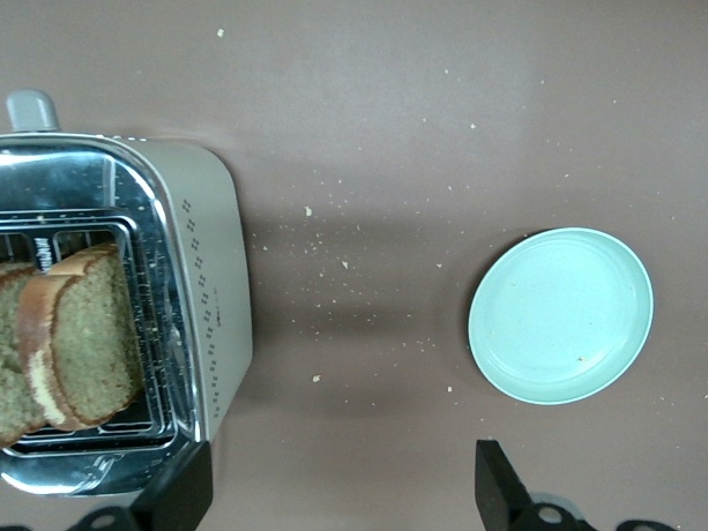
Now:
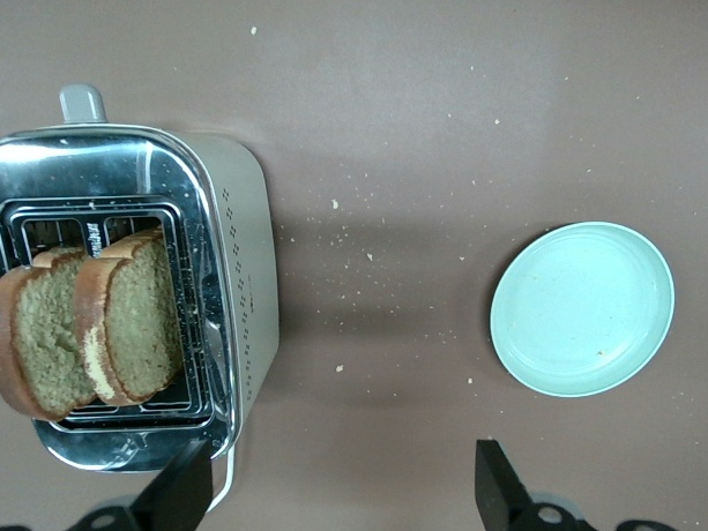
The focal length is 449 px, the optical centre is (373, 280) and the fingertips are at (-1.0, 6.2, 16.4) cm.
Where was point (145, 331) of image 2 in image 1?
[101, 350]
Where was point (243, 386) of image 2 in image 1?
[208, 403]
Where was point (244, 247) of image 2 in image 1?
[209, 259]
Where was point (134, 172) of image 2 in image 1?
[84, 184]
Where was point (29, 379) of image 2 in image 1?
out of view
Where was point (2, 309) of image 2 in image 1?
out of view
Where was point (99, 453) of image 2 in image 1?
[56, 477]
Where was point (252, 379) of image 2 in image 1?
[220, 395]
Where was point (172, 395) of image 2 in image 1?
[134, 414]
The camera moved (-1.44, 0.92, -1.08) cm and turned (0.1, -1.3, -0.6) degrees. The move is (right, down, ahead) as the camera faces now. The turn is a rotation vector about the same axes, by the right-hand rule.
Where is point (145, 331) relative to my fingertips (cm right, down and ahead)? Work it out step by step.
In image 1: (101, 350)
Lens distortion: small
With the camera's turn undone = (101, 350) rotated by (-0.1, 1.3, 0.6) degrees = (114, 347)
Disparity in x = 114 - 145 = -31 px
Pixels from centre = 114 - 373 = -259 px
Depth = (focal length * move right - pixels from centre * move ahead) / disparity = (449 * (-1.44) - (-259) * (-1.08)) / (-31) = (-646.56 - 279.72) / (-31) = -926.28 / (-31) = 29.9 cm
Right of the camera = (x - centre x) * depth / focal length = (145 - 373) * 29.9 / 449 = -15.2 cm
Down from the camera = (y - centre y) * depth / focal length = (331 - 280) * 29.9 / 449 = 3.4 cm
From the fingertips = (right, down, depth) - fingertips = (-15.2, 3.4, 29.9) - (-1.0, 6.2, 16.4) = (-14.2, -2.8, 13.5) cm
If I closed now, would that point be between the fingertips? no
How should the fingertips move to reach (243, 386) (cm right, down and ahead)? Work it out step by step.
In image 1: (208, 403)
Lens distortion: small
With the camera's turn undone = (208, 403) rotated by (-0.1, 1.3, 0.6) degrees = (218, 401)
Disparity in x = 218 - 243 = -25 px
Pixels from centre = 218 - 373 = -155 px
Depth = (focal length * move right - pixels from centre * move ahead) / disparity = (449 * (-1.44) - (-155) * (-1.08)) / (-25) = (-646.56 - 167.4) / (-25) = -813.96 / (-25) = 32.6 cm
Right of the camera = (x - centre x) * depth / focal length = (243 - 373) * 32.6 / 449 = -9.4 cm
Down from the camera = (y - centre y) * depth / focal length = (386 - 280) * 32.6 / 449 = 7.7 cm
From the fingertips = (right, down, depth) - fingertips = (-9.4, 7.7, 32.6) - (-1.0, 6.2, 16.4) = (-8.4, 1.5, 16.2) cm
If I closed now, would that point be between the fingertips? no
